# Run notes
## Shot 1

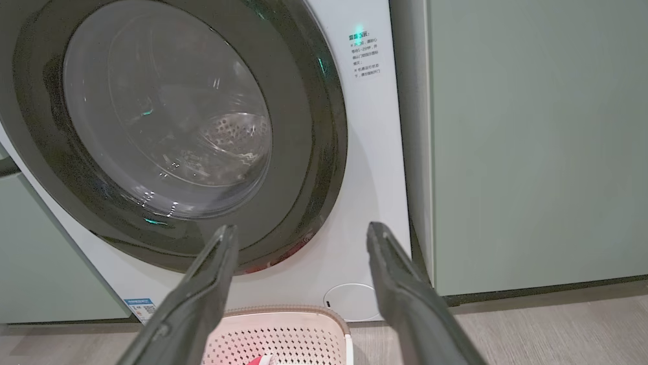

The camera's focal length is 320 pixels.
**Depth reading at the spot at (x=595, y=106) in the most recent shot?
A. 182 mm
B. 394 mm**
B

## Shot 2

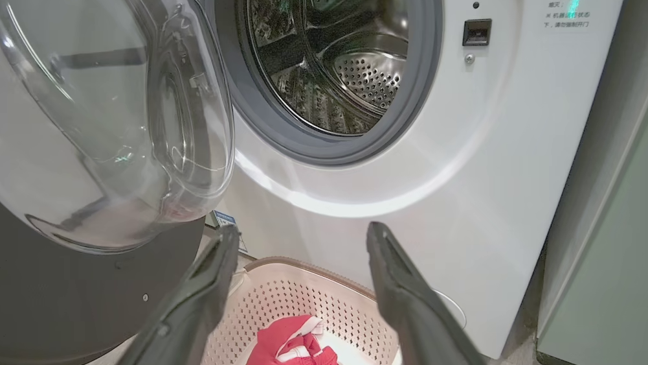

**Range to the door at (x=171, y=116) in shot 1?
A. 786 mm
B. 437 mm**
B

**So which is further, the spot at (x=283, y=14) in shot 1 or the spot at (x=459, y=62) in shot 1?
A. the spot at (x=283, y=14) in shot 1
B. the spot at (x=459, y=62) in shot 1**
B

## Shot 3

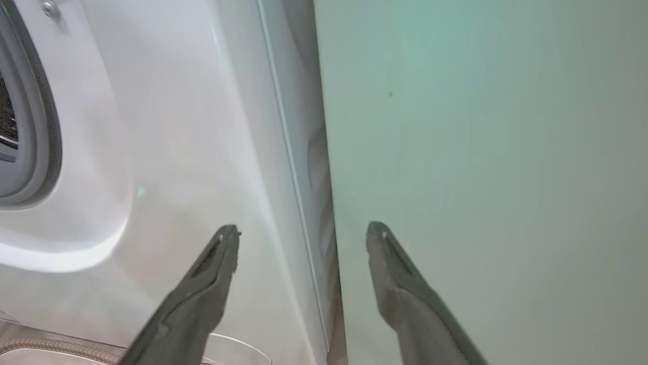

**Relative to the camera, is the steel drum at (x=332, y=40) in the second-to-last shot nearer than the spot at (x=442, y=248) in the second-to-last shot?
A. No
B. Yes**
A

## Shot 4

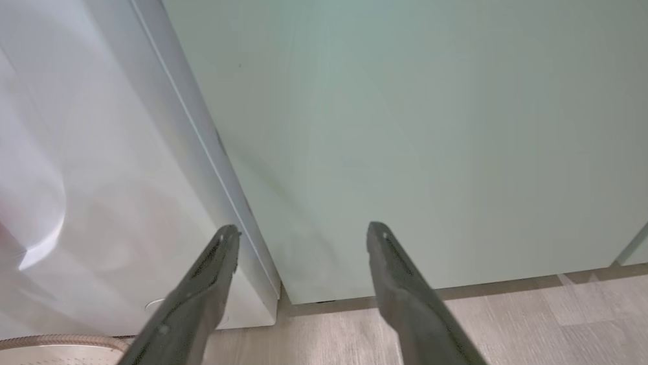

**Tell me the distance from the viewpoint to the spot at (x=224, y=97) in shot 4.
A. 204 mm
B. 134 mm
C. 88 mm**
A

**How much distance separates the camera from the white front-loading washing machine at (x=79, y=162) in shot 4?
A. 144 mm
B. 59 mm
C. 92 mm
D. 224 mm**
D

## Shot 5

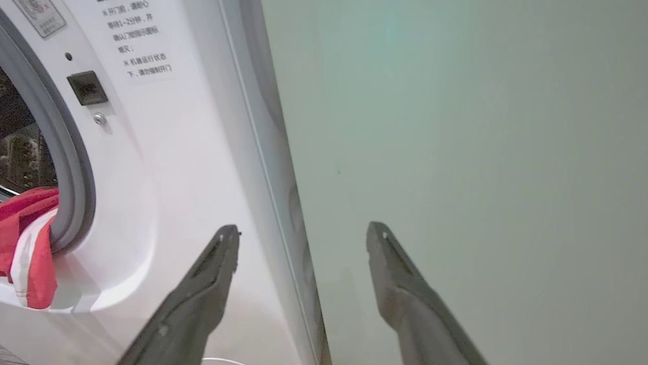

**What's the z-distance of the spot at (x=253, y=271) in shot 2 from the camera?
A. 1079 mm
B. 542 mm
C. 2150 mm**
B

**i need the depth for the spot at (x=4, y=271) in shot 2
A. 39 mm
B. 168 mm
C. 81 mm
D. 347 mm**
B

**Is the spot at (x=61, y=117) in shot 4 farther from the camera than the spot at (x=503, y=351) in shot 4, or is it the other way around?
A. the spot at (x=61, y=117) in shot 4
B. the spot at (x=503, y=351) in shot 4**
B

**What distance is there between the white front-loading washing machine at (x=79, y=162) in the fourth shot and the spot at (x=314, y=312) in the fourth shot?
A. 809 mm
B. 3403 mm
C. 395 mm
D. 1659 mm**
C

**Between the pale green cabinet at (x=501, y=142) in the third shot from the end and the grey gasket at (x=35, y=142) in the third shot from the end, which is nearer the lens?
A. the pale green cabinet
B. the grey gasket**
A

